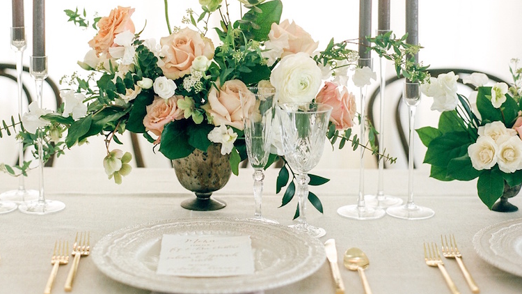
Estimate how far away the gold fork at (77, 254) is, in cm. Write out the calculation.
Opposite edges: (84, 231), (70, 291)
True size ≈ 10.0 cm
Size in the image = √((84 − 70)² + (291 − 231)²) = 62 px
Focal length ≈ 710 px
Distance from the camera = focal length × true size ÷ size in the image = 710 × 10.0 ÷ 62 = 114.5 cm
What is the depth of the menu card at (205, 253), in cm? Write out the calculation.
Opposite edges: (159, 255), (254, 255)
True size ≈ 14.3 cm
Size in the image = 254 − 159 = 95 px
Distance from the camera = focal length × true size ÷ size in the image = 710 × 14.3 ÷ 95 = 106.9 cm
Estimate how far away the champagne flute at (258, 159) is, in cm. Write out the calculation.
Opposite edges: (258, 85), (259, 220)
True size ≈ 22.4 cm
Size in the image = √((259 − 258)² + (220 − 85)²) = 135 px
Distance from the camera = focal length × true size ÷ size in the image = 710 × 22.4 ÷ 135 = 117.8 cm
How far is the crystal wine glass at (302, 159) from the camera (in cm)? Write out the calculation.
Opposite edges: (306, 103), (300, 230)
True size ≈ 20.6 cm
Size in the image = √((306 − 300)² + (230 − 103)²) = 127 px
Distance from the camera = focal length × true size ÷ size in the image = 710 × 20.6 ÷ 127 = 115.2 cm
